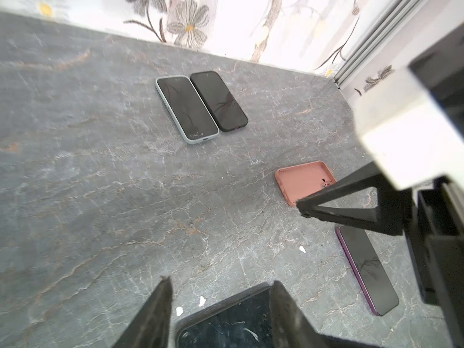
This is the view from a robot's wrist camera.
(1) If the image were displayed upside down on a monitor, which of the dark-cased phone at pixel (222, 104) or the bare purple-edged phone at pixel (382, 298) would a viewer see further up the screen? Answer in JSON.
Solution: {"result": "the bare purple-edged phone"}
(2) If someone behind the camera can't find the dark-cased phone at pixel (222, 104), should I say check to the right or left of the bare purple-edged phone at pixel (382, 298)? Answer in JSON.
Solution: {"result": "left"}
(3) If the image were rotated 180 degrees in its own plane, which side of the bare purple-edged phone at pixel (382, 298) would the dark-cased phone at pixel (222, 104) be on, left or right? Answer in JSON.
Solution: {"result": "right"}
